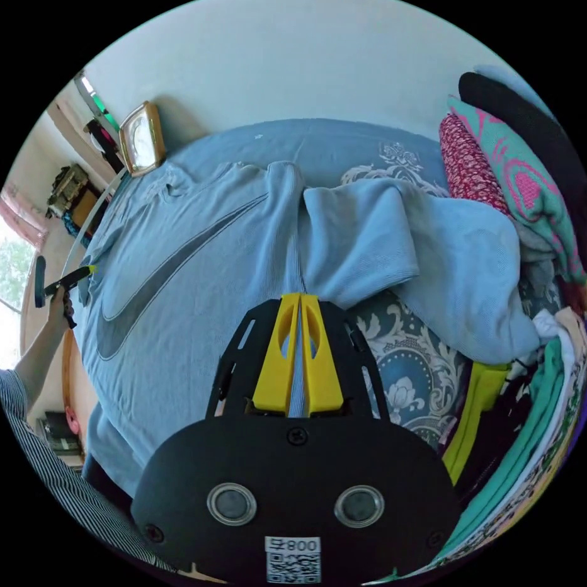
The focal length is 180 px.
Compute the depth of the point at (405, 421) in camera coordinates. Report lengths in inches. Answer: 6.9
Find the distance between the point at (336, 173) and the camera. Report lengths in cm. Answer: 34.8
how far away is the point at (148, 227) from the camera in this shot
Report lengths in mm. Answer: 439
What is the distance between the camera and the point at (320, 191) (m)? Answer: 0.282
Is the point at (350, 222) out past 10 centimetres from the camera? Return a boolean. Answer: true
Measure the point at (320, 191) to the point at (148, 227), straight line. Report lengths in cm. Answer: 54.6
